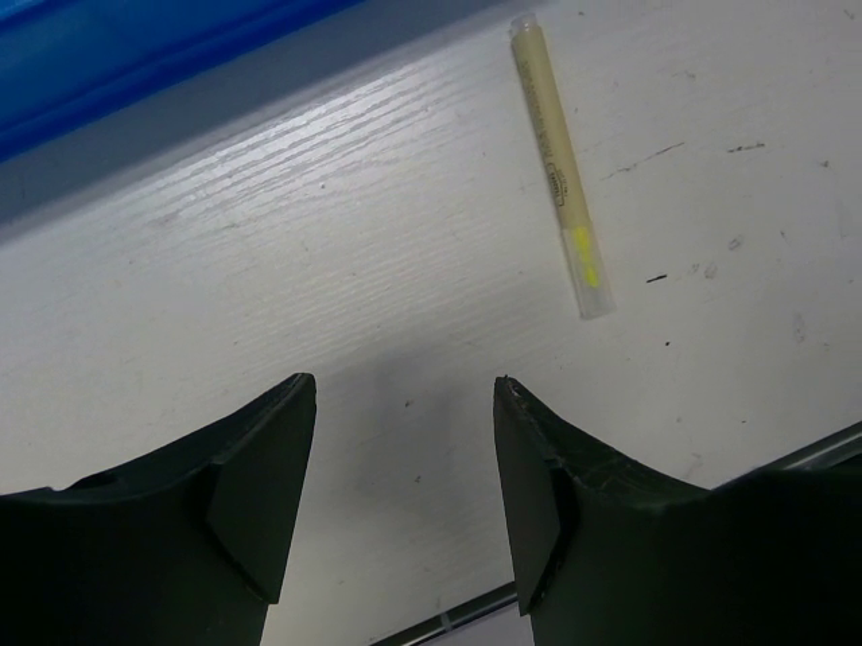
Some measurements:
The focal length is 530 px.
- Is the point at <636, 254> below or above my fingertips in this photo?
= above
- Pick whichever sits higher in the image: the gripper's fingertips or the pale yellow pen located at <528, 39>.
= the pale yellow pen located at <528, 39>
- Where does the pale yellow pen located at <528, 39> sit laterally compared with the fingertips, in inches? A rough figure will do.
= 2 to the right
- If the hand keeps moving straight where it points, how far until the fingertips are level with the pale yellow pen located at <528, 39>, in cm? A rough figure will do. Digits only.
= 13
